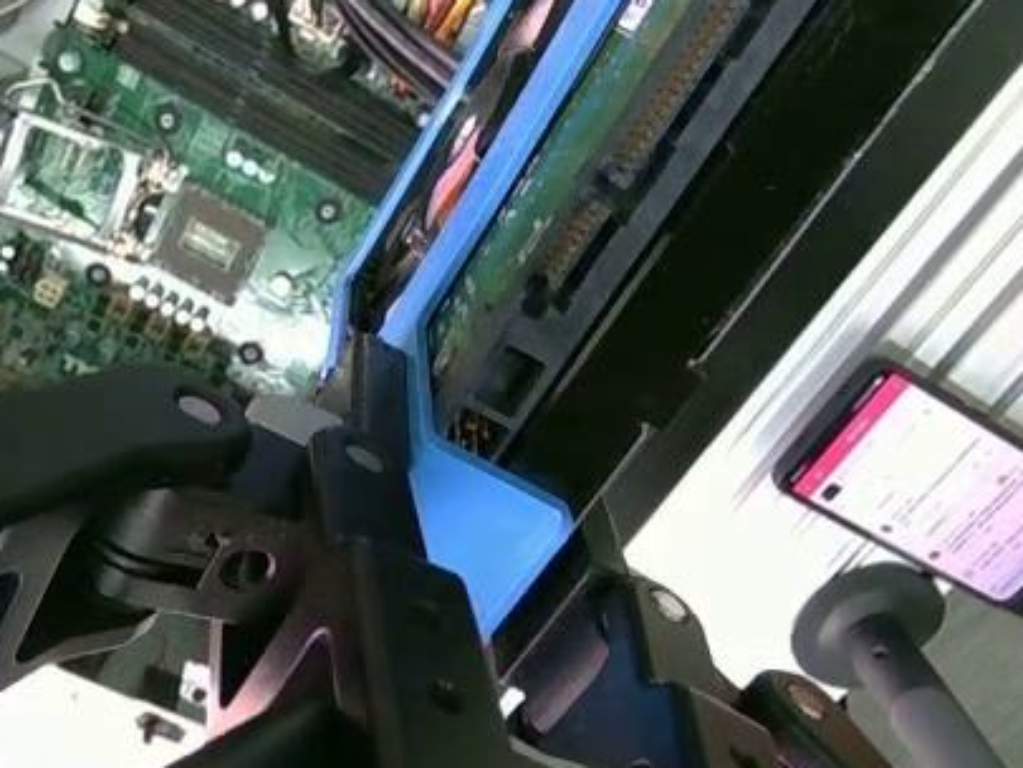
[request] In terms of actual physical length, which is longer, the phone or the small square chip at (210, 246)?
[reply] The phone.
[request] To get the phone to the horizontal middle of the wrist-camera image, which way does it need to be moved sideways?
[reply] Left.
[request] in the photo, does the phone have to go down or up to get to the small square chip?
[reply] Up.
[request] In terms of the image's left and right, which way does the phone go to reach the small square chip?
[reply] Left.
